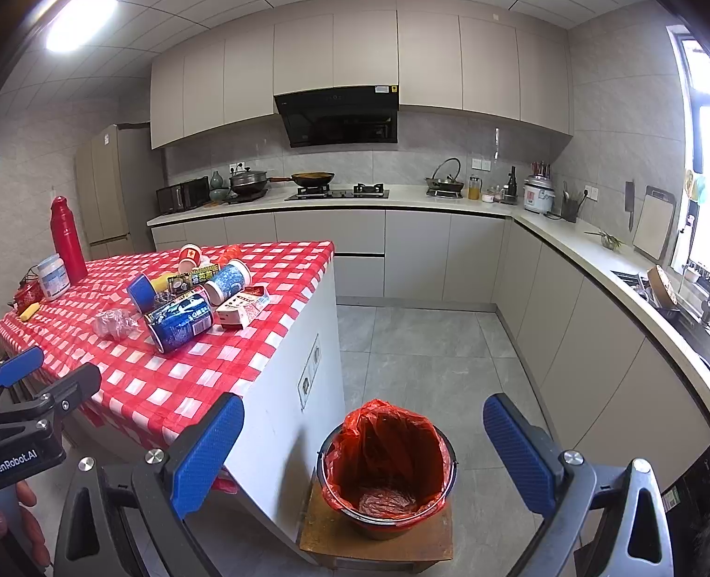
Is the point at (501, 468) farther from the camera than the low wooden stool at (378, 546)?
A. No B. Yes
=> B. Yes
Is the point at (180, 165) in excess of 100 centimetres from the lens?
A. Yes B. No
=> A. Yes
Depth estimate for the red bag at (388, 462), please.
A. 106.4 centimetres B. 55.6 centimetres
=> B. 55.6 centimetres
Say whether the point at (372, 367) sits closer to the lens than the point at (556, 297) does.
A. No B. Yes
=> A. No
